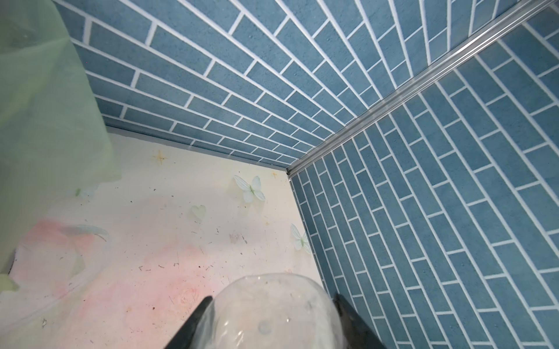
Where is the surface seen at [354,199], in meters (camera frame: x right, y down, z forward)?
(0.279, 0.028, 0.662)

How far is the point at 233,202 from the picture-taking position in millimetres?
520

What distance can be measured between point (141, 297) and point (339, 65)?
21.86 inches

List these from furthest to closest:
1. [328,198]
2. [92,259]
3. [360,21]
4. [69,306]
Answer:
[328,198]
[360,21]
[92,259]
[69,306]

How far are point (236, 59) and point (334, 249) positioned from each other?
2.021 feet

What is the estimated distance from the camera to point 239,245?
477 mm

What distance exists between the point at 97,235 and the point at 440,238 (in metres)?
0.736

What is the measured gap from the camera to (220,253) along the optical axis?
1.418 feet

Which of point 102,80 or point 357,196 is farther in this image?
point 357,196

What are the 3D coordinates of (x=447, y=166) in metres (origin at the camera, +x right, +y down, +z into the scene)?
(0.453, -0.060, 0.503)

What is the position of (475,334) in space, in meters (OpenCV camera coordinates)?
(0.475, 0.311, 0.453)

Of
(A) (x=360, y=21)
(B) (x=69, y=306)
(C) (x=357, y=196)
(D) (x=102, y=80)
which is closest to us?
(B) (x=69, y=306)

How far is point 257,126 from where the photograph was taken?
53.3 cm

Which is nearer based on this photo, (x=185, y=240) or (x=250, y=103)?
(x=185, y=240)

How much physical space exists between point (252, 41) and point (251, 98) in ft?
0.384

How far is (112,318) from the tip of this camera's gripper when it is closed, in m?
0.312

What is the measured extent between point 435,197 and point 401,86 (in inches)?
11.95

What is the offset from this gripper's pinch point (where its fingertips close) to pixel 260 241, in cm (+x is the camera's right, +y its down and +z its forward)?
(-3.1, 7.8, 43.7)

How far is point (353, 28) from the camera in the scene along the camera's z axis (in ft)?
1.182

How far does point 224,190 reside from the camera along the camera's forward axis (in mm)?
517

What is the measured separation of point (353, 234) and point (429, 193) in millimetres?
239

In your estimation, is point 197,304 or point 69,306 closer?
point 69,306

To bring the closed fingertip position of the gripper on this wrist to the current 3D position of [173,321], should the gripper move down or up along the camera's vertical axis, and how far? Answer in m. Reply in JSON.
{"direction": "down", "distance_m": 0.150}

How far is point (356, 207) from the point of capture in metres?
0.655

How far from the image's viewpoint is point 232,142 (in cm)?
56.7

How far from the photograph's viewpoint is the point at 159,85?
352 mm

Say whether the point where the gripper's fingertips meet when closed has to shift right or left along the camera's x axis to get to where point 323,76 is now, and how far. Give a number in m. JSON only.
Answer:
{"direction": "right", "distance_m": 0.118}
